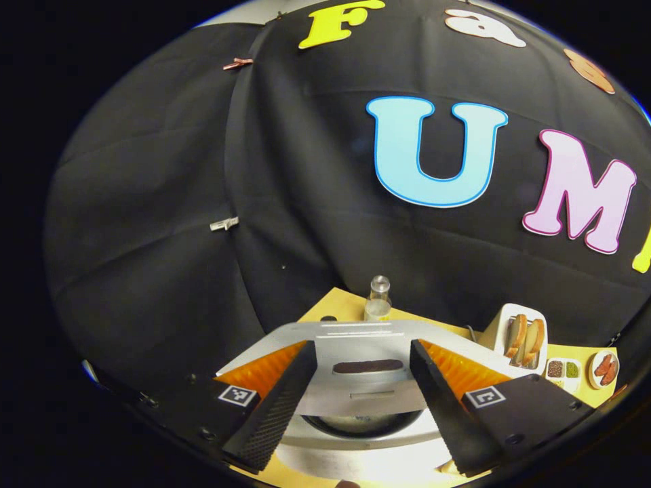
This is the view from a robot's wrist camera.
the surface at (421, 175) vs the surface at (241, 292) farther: surface at (241, 292)
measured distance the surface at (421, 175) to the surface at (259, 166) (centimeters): 49.3
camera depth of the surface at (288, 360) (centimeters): 12.1
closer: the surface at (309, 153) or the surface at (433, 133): surface at (433, 133)
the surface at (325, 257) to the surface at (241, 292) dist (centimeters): 42.9
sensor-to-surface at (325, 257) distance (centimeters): 68.0
